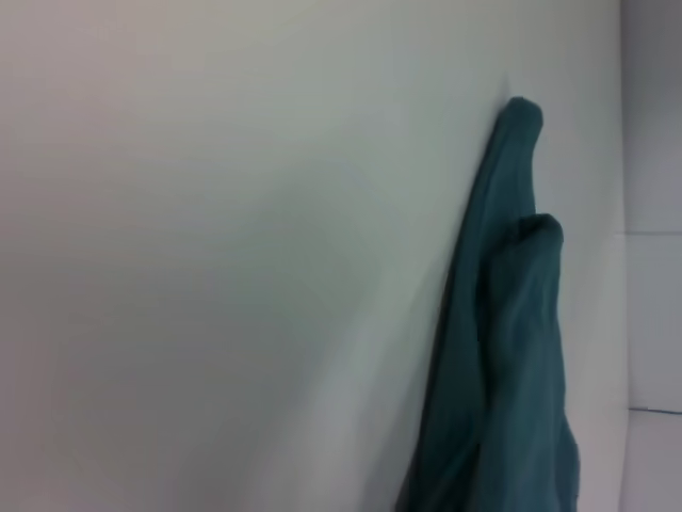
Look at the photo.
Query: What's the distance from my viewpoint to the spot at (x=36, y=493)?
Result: approximately 83 millimetres
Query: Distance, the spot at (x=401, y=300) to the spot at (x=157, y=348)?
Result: approximately 104 millimetres
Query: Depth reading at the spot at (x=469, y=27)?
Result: approximately 250 millimetres
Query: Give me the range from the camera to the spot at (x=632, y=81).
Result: approximately 858 millimetres
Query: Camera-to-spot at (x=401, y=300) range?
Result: approximately 194 millimetres
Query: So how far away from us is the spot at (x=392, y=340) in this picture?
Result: approximately 188 millimetres
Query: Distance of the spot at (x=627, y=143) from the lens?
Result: approximately 904 millimetres
